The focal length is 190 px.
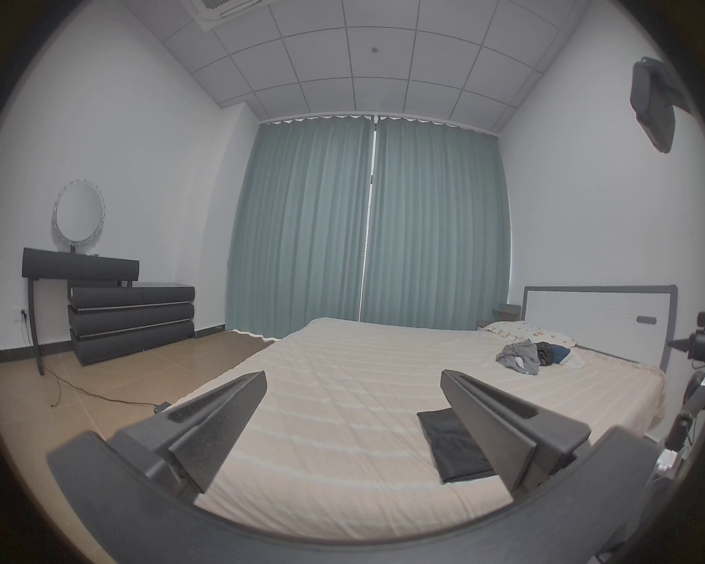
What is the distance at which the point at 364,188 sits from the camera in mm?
1946

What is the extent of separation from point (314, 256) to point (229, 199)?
1.284 metres

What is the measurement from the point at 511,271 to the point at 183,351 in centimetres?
339.4

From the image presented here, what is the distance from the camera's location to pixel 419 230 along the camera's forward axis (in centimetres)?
190.0

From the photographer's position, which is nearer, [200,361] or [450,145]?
[200,361]

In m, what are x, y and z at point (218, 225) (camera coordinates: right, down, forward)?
(-1.493, -0.643, 1.837)

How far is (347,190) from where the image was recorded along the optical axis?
196.5 cm

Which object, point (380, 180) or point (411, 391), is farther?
point (380, 180)

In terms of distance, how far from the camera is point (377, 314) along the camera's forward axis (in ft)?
6.349

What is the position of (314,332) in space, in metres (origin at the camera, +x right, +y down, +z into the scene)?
(-0.226, 0.307, 1.140)

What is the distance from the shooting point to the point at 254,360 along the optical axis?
616 mm

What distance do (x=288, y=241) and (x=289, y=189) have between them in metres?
0.639

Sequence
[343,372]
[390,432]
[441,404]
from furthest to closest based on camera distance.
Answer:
[343,372], [441,404], [390,432]

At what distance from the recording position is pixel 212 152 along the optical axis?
5.431 feet

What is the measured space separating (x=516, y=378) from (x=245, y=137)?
3335 millimetres

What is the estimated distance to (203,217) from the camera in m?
1.642

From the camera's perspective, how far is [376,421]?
38.6 centimetres

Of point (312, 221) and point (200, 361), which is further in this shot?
point (312, 221)

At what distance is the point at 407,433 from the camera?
0.345 metres

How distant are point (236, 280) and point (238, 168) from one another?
141.2 cm

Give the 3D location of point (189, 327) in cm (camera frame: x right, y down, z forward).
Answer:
(-163.6, 45.6, 155.4)

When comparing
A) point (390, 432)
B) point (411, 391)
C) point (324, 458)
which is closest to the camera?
point (324, 458)

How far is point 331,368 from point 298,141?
2.598 m
